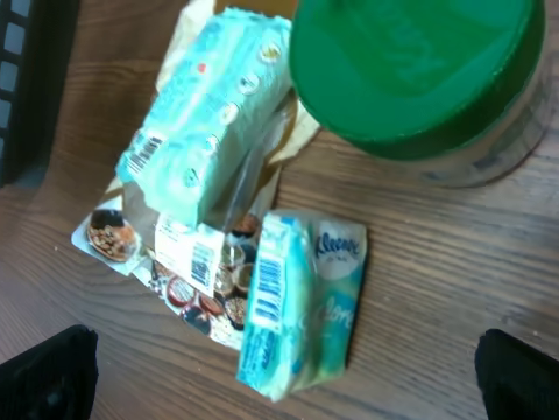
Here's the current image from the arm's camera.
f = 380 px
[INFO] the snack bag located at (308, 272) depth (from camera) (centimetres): 14.9
